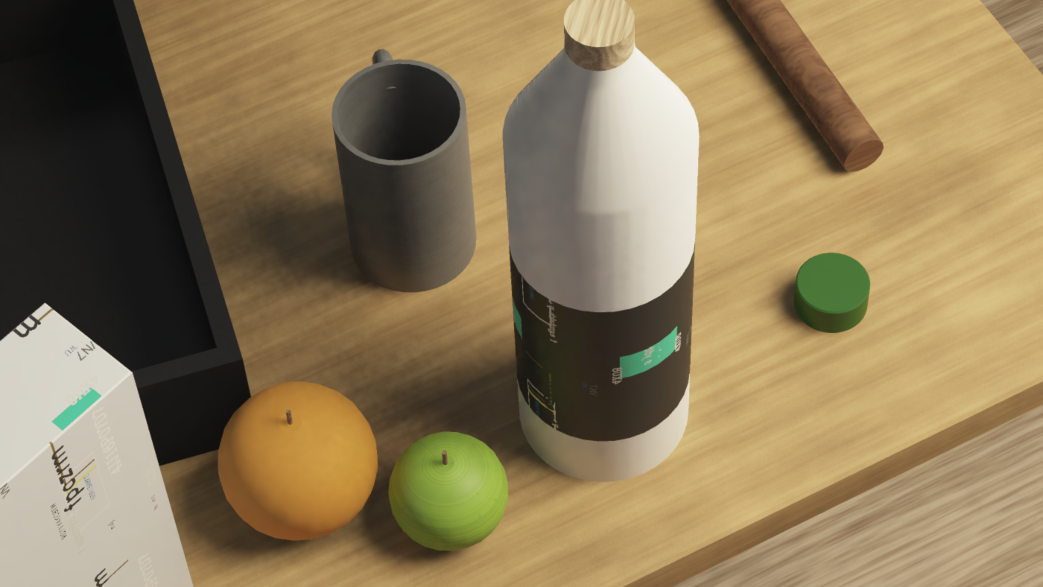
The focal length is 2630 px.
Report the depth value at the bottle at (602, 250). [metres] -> The camera is 1.17 m from the bottle at (602, 250).
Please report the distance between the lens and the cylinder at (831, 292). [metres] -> Around 1.38 m.
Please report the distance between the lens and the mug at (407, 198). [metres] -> 1.34 m from the camera.
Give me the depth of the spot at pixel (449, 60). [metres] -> The spot at pixel (449, 60) sits about 1.50 m away.
